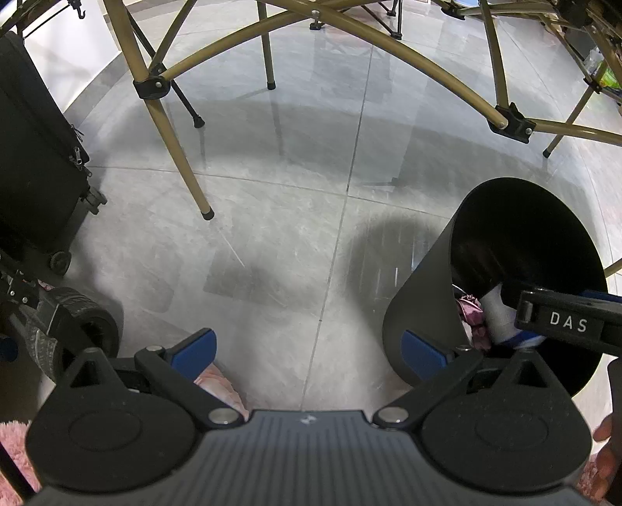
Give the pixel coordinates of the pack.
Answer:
(502, 315)

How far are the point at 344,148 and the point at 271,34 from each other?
69.4 cm

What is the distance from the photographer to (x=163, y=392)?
6.9 centimetres

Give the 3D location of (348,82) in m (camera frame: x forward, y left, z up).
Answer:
(0.700, -0.109, 0.498)

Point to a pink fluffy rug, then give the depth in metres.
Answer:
(218, 385), 0.363 metres

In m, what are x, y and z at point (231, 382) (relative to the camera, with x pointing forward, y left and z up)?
(0.426, 0.127, -0.195)

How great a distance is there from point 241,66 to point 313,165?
503 millimetres

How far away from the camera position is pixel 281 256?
50.7 centimetres

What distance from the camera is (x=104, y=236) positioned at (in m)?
0.534

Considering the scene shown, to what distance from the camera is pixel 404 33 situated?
0.861 meters

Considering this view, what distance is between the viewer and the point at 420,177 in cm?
56.8

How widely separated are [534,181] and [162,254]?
900mm

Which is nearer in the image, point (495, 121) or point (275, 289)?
point (495, 121)

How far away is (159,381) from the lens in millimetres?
70

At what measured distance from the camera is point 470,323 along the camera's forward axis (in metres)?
0.407

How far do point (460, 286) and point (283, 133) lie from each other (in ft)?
1.624

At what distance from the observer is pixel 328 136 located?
0.615 meters

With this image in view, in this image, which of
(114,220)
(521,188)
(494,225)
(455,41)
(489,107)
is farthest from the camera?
(455,41)

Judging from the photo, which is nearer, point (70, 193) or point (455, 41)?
point (70, 193)

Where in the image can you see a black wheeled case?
(35,167)
